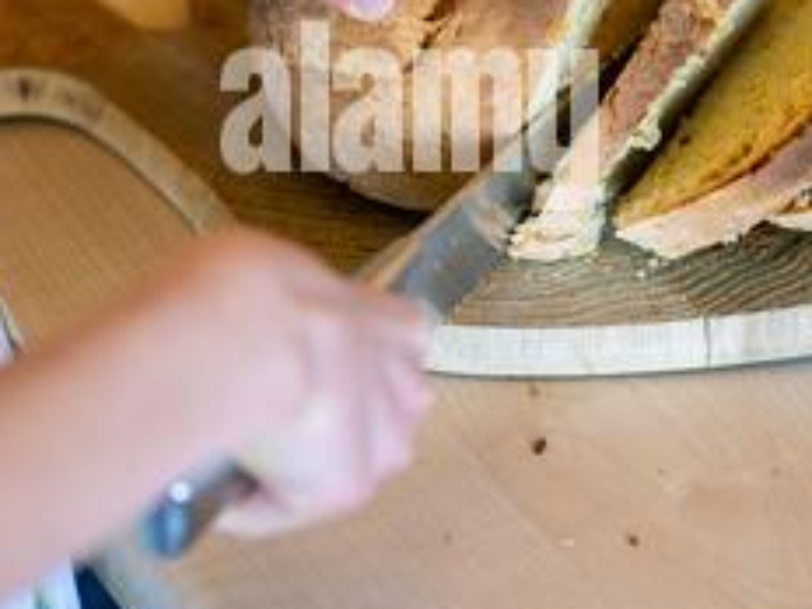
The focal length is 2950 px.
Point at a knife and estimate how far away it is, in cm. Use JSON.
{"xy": [400, 274], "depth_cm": 90.8}
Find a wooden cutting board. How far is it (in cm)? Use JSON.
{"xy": [586, 299], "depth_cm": 99.3}
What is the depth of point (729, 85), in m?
1.045
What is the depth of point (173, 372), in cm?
74.6
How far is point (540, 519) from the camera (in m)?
0.941
